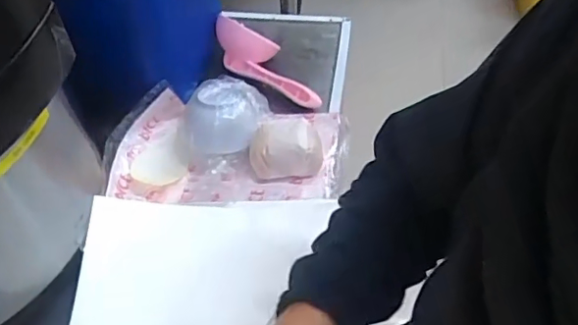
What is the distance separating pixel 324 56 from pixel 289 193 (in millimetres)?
267

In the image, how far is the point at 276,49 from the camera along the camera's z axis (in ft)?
2.631

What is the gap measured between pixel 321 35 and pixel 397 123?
18.54 inches

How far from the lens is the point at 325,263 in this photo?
36.4 cm

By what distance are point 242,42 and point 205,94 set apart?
14.9cm

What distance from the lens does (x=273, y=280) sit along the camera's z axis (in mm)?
582

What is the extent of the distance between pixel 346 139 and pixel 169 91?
0.233 meters

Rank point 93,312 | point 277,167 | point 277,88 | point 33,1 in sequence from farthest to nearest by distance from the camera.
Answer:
point 277,88, point 277,167, point 93,312, point 33,1

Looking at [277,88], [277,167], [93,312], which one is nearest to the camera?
[93,312]

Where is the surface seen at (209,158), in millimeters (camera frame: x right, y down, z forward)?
(-96, -5, 675)

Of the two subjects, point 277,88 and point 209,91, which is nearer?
point 209,91

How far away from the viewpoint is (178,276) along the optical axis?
1.922ft

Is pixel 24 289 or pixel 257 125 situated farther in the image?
pixel 257 125

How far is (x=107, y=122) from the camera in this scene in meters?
0.780

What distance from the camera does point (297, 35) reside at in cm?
84.7

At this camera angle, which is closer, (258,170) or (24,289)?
(24,289)

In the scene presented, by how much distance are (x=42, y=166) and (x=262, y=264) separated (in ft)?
0.808

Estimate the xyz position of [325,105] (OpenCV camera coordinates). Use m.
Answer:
(0.047, -0.074, 0.736)

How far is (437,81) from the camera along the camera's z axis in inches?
87.54

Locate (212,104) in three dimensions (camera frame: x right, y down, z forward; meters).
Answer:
(-0.092, -0.069, 0.666)

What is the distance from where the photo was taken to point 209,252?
0.599 metres

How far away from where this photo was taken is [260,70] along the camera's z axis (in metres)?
0.769

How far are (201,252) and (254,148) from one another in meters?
0.131
